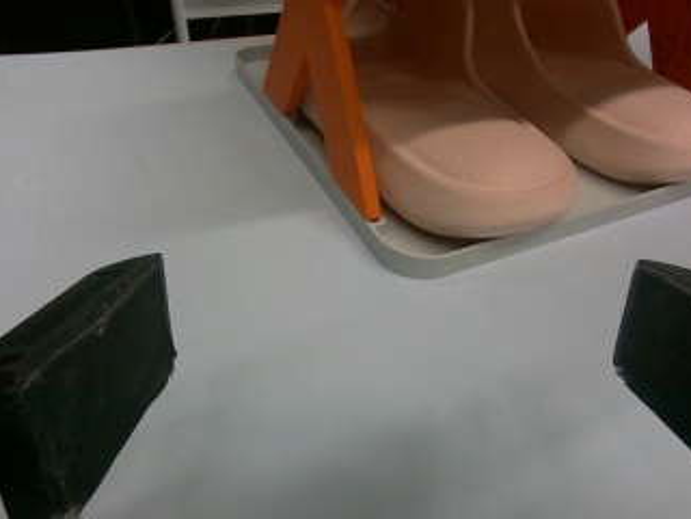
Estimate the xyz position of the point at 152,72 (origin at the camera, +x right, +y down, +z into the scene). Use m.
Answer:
(-0.139, -0.135, 0.338)

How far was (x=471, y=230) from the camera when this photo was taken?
190 millimetres

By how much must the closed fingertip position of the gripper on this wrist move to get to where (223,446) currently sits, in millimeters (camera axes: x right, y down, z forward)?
(-47, 48, 26)

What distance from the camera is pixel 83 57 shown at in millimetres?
353

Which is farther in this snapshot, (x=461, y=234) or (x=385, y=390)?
(x=461, y=234)

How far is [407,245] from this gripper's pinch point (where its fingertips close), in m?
0.095

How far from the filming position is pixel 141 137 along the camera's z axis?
0.271m

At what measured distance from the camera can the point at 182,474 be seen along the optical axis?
133 mm

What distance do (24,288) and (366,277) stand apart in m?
0.133

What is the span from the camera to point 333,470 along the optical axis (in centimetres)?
13.5

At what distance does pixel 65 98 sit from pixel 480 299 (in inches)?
11.29

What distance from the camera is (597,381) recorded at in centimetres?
16.2

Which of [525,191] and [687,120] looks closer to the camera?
[525,191]

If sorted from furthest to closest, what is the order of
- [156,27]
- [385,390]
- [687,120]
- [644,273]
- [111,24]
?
[156,27] > [111,24] > [687,120] > [385,390] > [644,273]

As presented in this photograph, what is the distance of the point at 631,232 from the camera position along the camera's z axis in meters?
0.226

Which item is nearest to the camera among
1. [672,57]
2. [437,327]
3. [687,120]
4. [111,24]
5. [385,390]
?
[385,390]

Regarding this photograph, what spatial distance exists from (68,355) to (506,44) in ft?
0.936

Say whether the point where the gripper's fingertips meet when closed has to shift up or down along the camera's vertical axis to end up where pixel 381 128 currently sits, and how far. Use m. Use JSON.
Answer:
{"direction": "up", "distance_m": 0.067}

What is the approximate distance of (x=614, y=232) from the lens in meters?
0.225

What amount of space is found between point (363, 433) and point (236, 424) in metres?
0.039

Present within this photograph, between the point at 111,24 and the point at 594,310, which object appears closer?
the point at 594,310

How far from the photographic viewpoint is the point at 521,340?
174 mm

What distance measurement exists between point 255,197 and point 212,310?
7.3cm

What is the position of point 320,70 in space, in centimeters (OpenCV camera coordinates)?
(-1.1, -8.3, 20.5)

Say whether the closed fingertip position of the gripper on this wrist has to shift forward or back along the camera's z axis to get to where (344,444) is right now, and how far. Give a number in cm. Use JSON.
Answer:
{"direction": "forward", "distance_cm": 2.8}

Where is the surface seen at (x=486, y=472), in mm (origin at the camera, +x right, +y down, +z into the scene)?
(42, 63, 137)

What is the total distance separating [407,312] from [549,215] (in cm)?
7.3
